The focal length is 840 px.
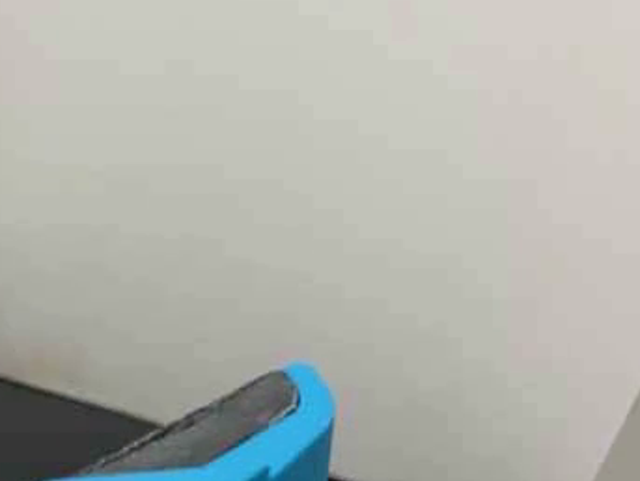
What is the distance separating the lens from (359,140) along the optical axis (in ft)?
2.978

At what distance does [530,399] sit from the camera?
989 millimetres

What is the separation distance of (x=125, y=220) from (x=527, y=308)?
1.484 ft

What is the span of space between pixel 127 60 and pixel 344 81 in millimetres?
227

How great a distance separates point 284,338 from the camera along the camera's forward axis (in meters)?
0.952

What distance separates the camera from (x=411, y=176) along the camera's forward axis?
3.020 ft

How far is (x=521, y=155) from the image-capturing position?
924 mm

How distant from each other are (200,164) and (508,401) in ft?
1.445

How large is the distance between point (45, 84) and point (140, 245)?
0.653ft

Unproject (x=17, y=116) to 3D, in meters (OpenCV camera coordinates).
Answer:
(-0.323, -0.134, 0.878)

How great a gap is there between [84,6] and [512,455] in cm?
69.0

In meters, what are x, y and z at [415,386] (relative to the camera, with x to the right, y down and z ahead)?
(0.108, 0.167, 0.976)

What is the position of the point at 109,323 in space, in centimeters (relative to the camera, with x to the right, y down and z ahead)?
(-23.9, 9.4, 93.6)

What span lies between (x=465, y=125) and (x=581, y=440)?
0.390 m

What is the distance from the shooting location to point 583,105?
91.8 cm

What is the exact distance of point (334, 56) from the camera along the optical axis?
88.6 cm

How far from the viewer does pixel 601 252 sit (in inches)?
37.65

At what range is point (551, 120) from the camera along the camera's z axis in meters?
0.919
